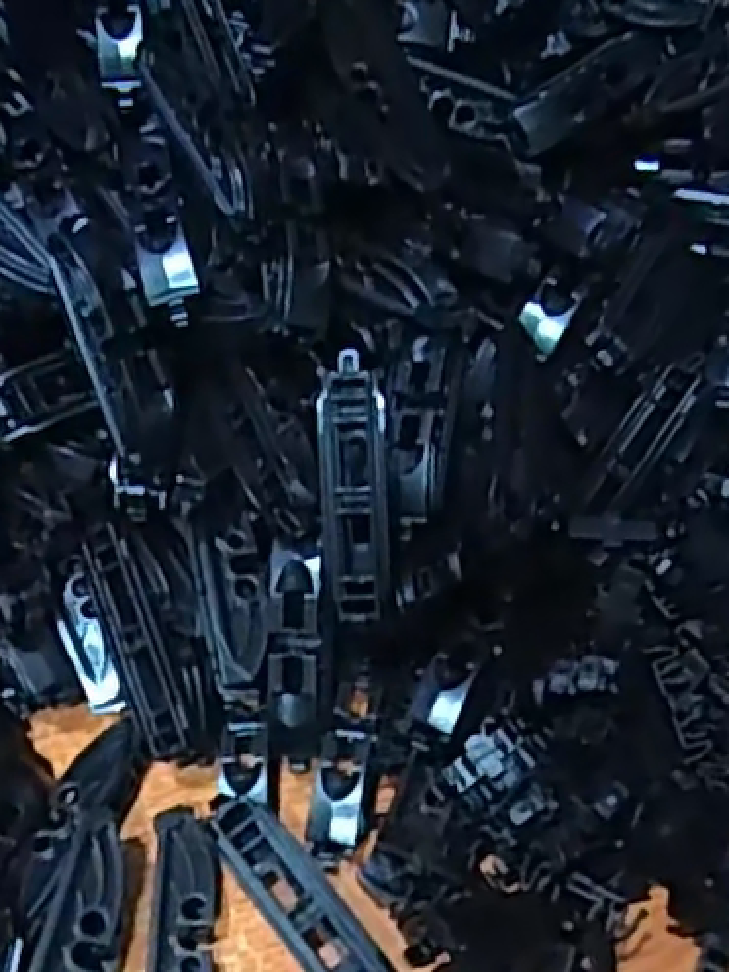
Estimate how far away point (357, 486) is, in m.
0.334
